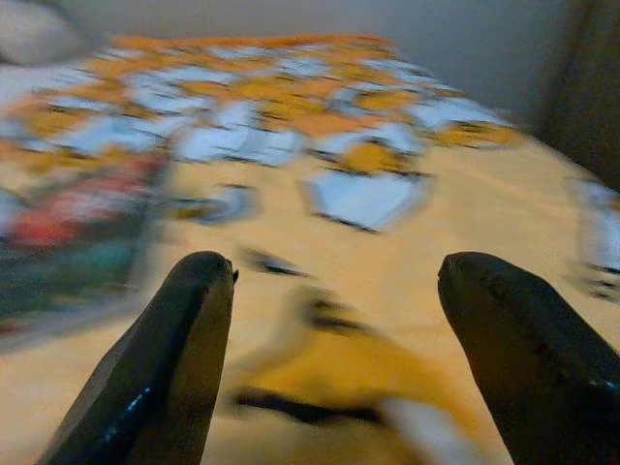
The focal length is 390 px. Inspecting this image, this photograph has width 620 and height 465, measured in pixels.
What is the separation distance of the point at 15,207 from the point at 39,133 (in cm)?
27.4

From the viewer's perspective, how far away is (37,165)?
45.7 centimetres

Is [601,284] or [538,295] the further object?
[601,284]

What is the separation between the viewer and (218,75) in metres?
0.843

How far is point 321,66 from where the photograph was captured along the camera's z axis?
865mm

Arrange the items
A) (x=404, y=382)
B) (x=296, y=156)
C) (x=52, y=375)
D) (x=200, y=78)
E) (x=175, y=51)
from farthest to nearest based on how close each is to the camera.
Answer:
(x=175, y=51), (x=200, y=78), (x=296, y=156), (x=52, y=375), (x=404, y=382)

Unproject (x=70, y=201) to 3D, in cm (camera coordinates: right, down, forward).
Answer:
(-20.2, -2.4, 33.3)

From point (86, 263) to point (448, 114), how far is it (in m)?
0.502

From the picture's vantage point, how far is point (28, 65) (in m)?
0.972

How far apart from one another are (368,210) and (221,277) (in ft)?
0.897

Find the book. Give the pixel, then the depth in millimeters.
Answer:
(68, 232), 290 millimeters

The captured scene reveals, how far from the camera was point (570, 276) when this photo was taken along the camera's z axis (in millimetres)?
284

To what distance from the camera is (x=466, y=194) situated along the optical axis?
0.372m

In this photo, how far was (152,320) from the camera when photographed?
0.224 ft

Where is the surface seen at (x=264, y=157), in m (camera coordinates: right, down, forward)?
(-0.052, -0.083, 0.461)

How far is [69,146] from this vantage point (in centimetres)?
50.6

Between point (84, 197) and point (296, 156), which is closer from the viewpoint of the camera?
point (84, 197)

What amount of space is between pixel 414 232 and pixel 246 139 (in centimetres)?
28.4
